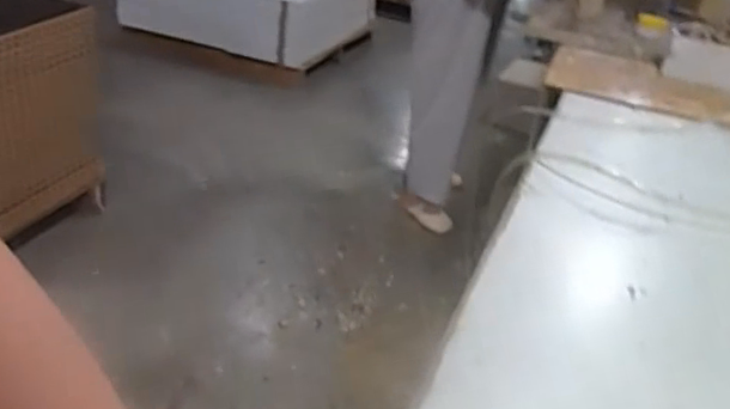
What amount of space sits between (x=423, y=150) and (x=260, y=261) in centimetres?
90.1

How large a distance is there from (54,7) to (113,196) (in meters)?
0.91

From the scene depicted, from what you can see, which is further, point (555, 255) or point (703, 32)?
point (703, 32)

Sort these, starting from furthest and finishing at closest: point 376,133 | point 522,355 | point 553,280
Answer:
1. point 376,133
2. point 553,280
3. point 522,355

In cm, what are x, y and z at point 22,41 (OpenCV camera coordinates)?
(-88.3, -42.0, 181.1)

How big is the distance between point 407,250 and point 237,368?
74.3cm

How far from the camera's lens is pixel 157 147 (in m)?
2.70

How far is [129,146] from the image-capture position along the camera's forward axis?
8.744 feet

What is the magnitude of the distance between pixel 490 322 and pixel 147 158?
221.1cm

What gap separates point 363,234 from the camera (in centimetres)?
240.4

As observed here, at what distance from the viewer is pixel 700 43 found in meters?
1.33

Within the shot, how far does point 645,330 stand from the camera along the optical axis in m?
0.71

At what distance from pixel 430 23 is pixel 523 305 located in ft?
7.04

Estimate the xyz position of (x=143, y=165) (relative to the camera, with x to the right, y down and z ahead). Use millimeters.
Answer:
(-838, -147, 2678)

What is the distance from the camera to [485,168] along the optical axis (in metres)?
2.94

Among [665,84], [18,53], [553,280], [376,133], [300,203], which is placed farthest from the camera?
[376,133]

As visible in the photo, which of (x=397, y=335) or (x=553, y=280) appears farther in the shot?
(x=397, y=335)

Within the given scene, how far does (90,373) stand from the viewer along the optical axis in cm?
26.4

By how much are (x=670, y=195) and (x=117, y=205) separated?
7.470ft

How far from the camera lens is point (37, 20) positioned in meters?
1.86

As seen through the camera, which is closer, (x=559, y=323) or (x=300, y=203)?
(x=559, y=323)

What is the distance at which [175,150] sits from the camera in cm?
270.9

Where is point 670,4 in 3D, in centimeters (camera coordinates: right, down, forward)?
(74.9, -49.2, 178.7)
